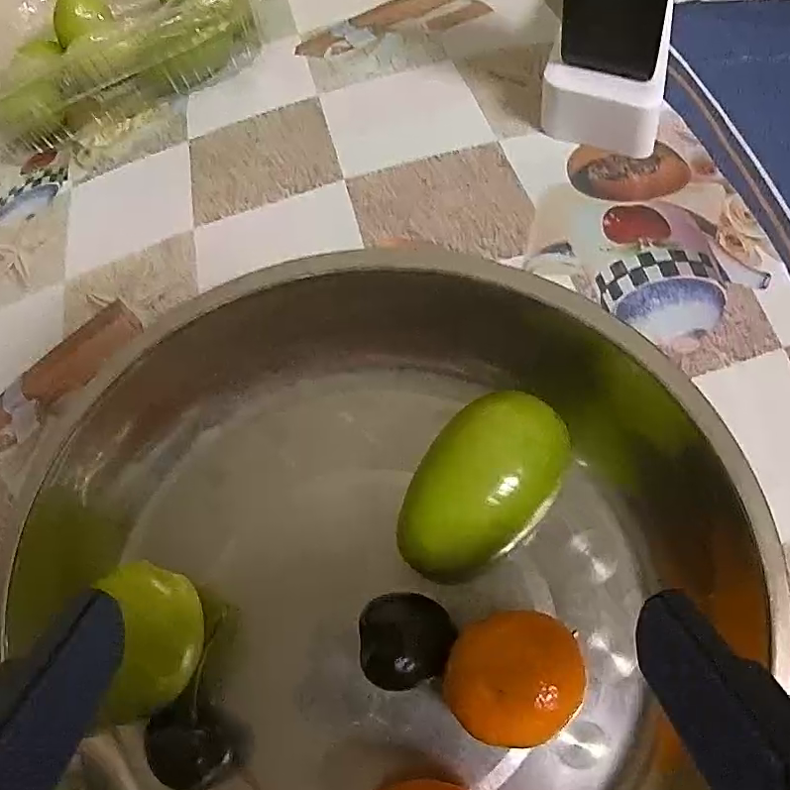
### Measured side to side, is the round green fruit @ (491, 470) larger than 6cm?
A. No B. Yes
A

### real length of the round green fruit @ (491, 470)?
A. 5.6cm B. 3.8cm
A

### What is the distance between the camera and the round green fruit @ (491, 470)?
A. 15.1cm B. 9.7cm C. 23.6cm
A

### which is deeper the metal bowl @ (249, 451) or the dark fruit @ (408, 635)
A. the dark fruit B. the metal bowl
B

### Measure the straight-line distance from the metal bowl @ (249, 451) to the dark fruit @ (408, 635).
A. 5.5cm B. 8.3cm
B

